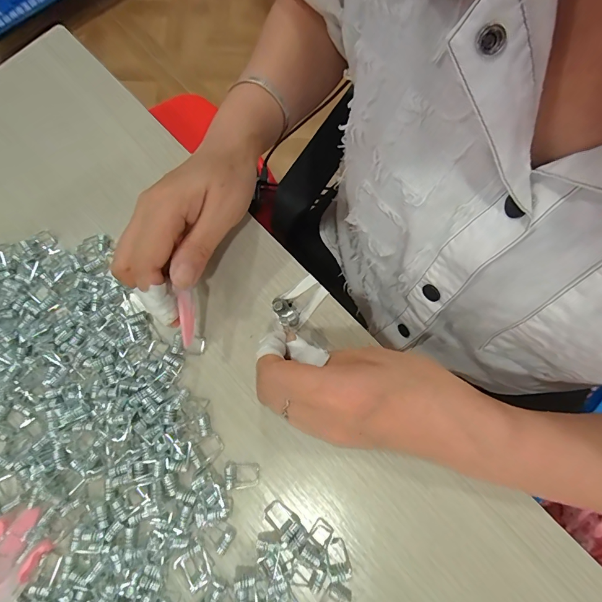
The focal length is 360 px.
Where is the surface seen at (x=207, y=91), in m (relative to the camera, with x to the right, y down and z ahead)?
(-0.361, -0.807, 1.379)

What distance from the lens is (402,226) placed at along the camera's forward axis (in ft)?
0.81

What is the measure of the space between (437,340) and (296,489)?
0.597ft

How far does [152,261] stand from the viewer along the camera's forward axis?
0.693ft

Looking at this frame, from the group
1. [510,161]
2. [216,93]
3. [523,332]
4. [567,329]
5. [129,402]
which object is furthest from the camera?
[216,93]

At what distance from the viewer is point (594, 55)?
152 mm

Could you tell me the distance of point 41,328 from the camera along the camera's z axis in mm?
262

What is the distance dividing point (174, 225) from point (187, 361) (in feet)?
0.33

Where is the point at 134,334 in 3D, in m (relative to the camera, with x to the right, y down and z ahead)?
(-0.120, 0.024, 0.258)

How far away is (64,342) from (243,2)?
1.67 meters

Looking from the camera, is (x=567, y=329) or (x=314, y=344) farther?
(x=314, y=344)

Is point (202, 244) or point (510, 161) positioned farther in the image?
point (202, 244)

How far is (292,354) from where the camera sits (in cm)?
21.5

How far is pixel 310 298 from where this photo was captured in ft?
0.87

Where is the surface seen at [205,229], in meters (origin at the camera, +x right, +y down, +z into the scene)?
(-0.059, -0.045, 0.223)

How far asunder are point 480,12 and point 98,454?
316mm

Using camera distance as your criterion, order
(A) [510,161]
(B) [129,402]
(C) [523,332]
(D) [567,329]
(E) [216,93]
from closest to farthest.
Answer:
(A) [510,161]
(D) [567,329]
(C) [523,332]
(B) [129,402]
(E) [216,93]

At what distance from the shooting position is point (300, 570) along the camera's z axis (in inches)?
8.84

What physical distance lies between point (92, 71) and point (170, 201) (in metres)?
0.29

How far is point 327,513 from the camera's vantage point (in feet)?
0.78

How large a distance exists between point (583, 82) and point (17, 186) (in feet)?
1.71

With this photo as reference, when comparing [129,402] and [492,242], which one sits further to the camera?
[129,402]

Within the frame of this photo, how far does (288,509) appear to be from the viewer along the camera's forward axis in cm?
23.8
